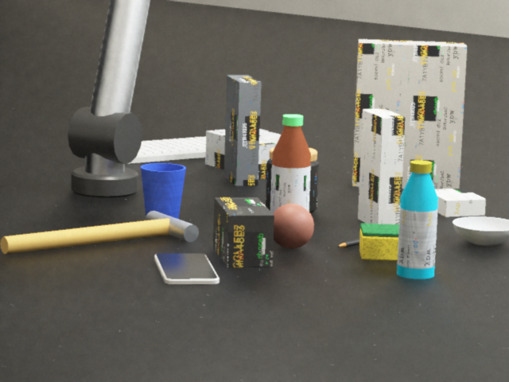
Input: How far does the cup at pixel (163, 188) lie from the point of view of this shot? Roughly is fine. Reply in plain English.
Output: 2.9 meters or so.
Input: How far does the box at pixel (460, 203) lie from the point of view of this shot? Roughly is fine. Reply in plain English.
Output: 3.0 meters or so.
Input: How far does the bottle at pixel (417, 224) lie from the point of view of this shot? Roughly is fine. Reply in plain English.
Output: 2.6 meters or so.
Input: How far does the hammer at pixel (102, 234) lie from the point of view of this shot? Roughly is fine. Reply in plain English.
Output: 2.7 meters or so.
